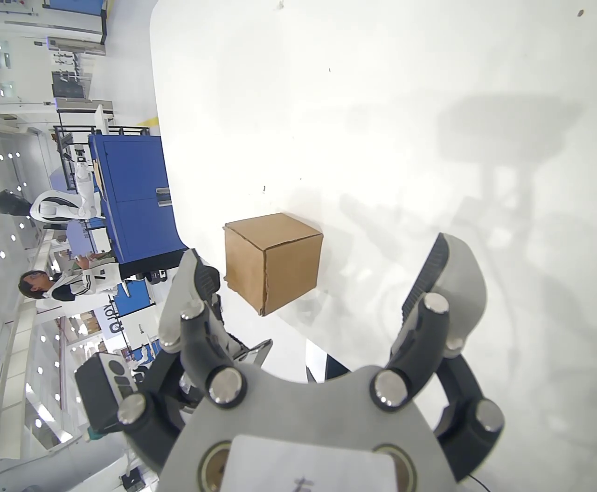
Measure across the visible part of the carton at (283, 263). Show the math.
Physical size ≈ 11.0 cm
Edge pixels: (226, 265), (319, 263)
Apparent size = √((319 - 226)² + (265 - 263)²) = 93 px
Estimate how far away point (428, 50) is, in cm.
15.3
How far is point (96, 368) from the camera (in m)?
0.178
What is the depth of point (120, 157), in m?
1.001
